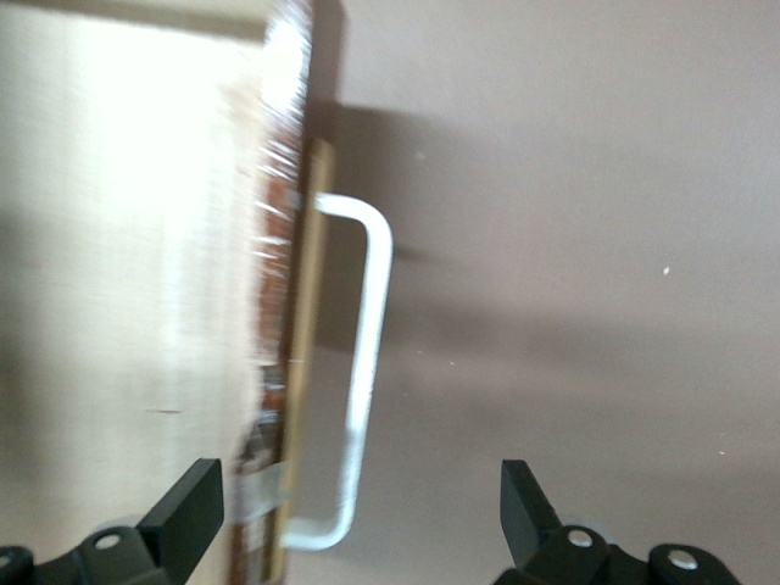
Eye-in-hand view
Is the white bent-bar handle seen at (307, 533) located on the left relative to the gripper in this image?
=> Yep.
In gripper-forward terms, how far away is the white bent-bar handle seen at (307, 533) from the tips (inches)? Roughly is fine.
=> 2
